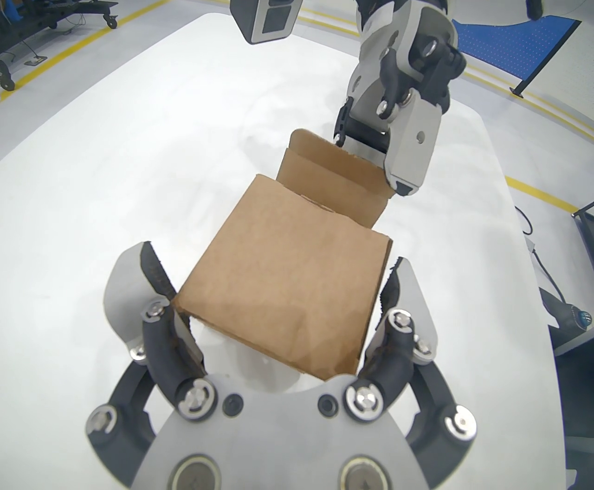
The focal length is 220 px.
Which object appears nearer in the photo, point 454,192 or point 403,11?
point 403,11

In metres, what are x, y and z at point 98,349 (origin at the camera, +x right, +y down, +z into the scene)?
(-0.123, 0.067, 0.140)

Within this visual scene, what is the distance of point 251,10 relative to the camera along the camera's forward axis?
0.397 feet

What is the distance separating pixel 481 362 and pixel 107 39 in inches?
100.97

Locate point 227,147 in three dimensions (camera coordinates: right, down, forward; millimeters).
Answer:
(-63, -113, 246)

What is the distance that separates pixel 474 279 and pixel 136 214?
336mm

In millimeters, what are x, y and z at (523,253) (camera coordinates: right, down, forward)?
(300, 6, 258)

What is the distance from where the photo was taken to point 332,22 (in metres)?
2.058

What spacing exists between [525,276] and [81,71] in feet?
7.137

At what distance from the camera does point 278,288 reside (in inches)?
3.83

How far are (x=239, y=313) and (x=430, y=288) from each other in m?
0.199

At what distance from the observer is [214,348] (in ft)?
0.503

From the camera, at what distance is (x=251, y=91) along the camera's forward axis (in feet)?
0.999

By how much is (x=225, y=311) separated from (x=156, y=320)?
0.082ft

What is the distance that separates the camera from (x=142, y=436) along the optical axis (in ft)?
0.201

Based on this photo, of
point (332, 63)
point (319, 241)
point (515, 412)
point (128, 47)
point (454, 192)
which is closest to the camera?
point (319, 241)

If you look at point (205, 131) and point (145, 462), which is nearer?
point (145, 462)

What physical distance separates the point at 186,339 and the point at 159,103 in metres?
0.299

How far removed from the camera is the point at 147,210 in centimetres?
19.3

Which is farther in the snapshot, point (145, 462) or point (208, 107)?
point (208, 107)

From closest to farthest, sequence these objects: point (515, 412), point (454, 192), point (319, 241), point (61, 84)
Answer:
point (319, 241)
point (515, 412)
point (454, 192)
point (61, 84)

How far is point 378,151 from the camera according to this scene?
169mm

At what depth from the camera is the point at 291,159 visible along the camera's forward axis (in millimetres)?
146
